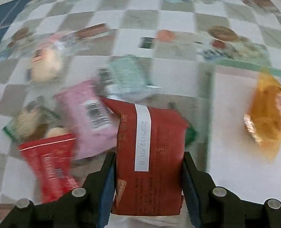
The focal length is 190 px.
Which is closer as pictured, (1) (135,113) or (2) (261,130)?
(1) (135,113)

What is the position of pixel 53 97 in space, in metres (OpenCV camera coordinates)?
(-0.133, -0.024, 0.268)

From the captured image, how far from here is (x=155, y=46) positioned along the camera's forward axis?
286mm

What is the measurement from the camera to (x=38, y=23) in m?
0.35

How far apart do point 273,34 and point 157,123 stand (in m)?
0.35

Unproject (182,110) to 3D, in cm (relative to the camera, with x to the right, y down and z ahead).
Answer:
(5.4, -0.4, 24.0)

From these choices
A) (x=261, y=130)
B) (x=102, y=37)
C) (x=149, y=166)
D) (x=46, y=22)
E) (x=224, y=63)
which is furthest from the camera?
(x=46, y=22)

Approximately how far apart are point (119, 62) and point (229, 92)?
0.16m

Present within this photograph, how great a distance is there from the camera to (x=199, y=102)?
9.52 inches

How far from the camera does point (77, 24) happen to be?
0.33 metres

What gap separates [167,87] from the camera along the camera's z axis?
0.835 feet

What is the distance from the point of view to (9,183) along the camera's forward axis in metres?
0.22

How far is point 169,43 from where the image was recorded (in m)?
0.29

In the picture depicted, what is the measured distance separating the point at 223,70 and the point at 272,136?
117 millimetres

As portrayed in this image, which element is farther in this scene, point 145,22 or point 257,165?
point 145,22

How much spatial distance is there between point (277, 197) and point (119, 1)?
448mm

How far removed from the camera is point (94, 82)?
0.25 meters
